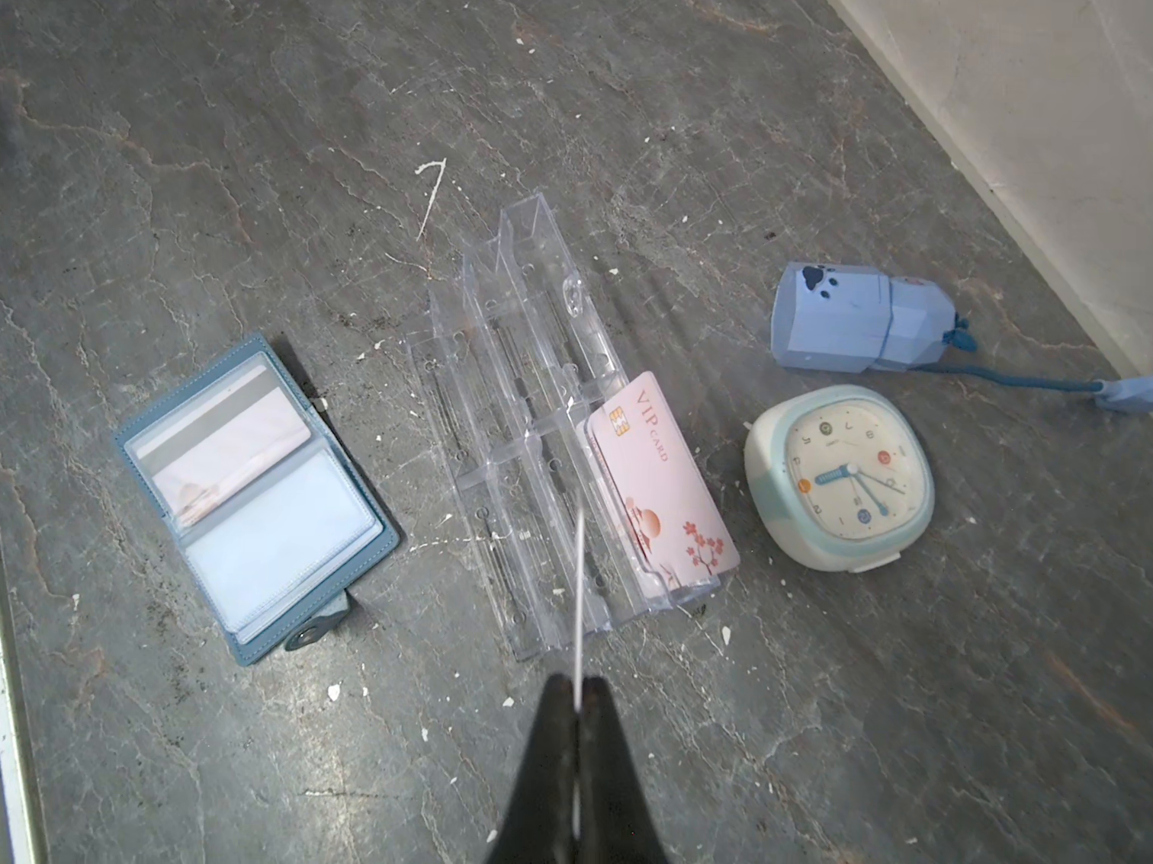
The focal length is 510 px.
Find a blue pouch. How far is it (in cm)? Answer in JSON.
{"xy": [281, 529], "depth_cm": 30.1}
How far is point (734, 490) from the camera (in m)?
0.33
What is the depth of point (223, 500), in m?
0.30
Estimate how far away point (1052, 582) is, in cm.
31.9
